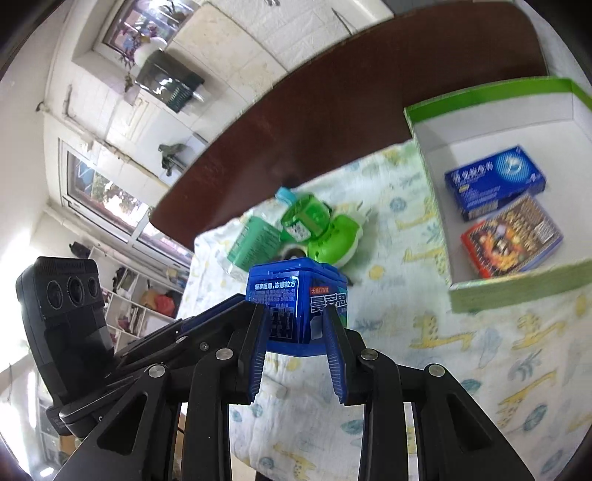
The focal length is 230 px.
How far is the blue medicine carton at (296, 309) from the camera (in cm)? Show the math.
True size ≈ 5.2 cm
Edge pixels: (296, 258), (296, 356)
Size in pixels = 356 − 258 = 98 px
Depth = focal length × true size ÷ size in pixels = 230 × 5.2 ÷ 98 = 12.2 cm
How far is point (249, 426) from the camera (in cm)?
21.5
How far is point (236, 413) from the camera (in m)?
0.237
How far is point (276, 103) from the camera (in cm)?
23.0
